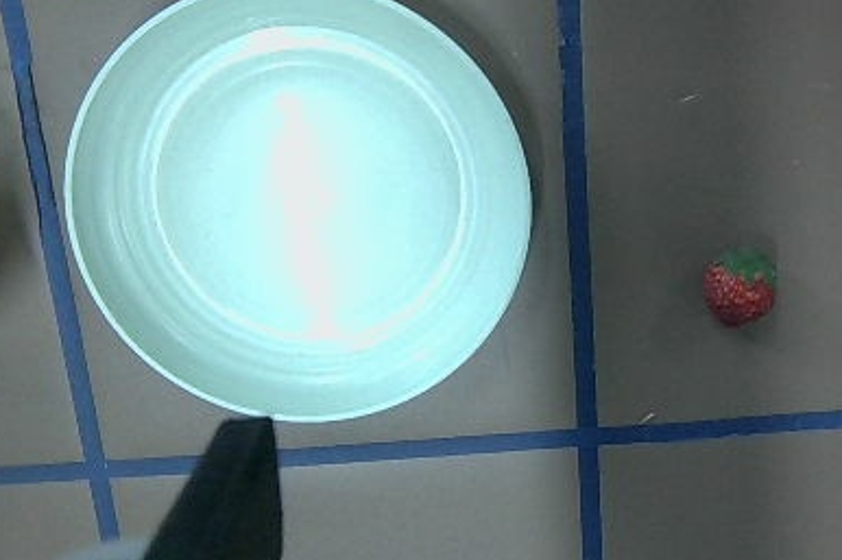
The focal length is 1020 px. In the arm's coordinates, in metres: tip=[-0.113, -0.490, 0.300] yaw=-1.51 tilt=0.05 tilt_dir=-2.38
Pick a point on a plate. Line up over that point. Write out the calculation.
Plate: pixel (302, 190)
Where the gripper would land: (528, 111)
Offset right in the image ≈ -0.101 m
Offset up in the image ≈ -0.032 m
Image right, in the arm's axes = (cos(yaw), sin(yaw)) = (cos(-1.51), sin(-1.51)) = (0.061, -0.998)
Image up, in the arm's axes = (-sin(yaw), cos(yaw)) = (0.998, 0.061)
Move = offset right × image right + offset up × image up = -0.101 × (0.061, -0.998) + (-0.032) × (0.998, 0.061) = (-0.038, 0.099) m
New position = tip + move = (-0.113, -0.490) + (-0.038, 0.099) = (-0.151, -0.391) m
Length of the move = √((-0.038)² + 0.099²) = 0.106 m
Already lined up (within 0.02 m)? 0.106 ≥ 0.02, so no
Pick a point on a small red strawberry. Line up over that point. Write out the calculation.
Small red strawberry: pixel (738, 284)
Where the gripper would land: (528, 111)
Offset right in the image ≈ 0.090 m
Offset up in the image ≈ -0.075 m
Image right, in the arm's axes = (cos(yaw), sin(yaw)) = (cos(-1.51), sin(-1.51)) = (0.061, -0.998)
Image up, in the arm's axes = (-sin(yaw), cos(yaw)) = (0.998, 0.061)
Move = offset right × image right + offset up × image up = 0.090 × (0.061, -0.998) + (-0.075) × (0.998, 0.061) = (-0.069, -0.094) m
New position = tip + move = (-0.113, -0.490) + (-0.069, -0.094) = (-0.182, -0.584) m
Length of the move = √((-0.069)² + (-0.094)²) = 0.117 m
Already lined up (within 0.02 m)? 0.117 ≥ 0.02, so no
